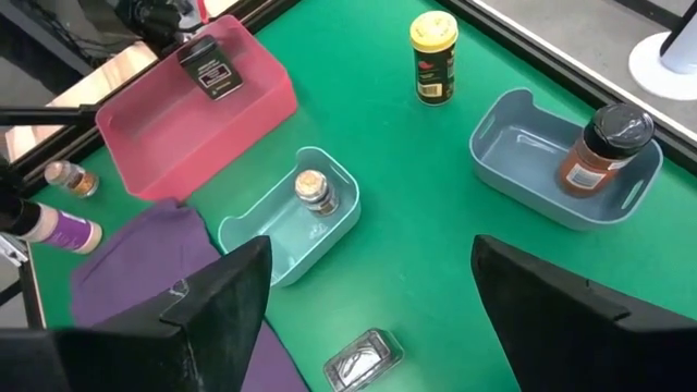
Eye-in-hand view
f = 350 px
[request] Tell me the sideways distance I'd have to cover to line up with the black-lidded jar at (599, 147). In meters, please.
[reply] right by 0.202
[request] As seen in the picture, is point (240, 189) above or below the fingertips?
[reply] above
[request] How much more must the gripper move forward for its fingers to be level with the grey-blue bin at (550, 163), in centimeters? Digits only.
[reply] 28.6
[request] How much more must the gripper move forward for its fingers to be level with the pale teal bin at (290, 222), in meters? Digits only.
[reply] 0.305
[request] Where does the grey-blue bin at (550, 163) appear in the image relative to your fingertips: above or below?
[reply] above
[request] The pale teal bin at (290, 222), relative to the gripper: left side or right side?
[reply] left
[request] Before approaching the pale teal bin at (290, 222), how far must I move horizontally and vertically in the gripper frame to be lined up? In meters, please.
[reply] left by 0.082 / down by 0.132
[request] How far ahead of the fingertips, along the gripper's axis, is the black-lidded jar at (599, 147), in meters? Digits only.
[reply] 0.196
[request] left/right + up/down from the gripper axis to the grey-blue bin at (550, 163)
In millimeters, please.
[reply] right by 217 / down by 51
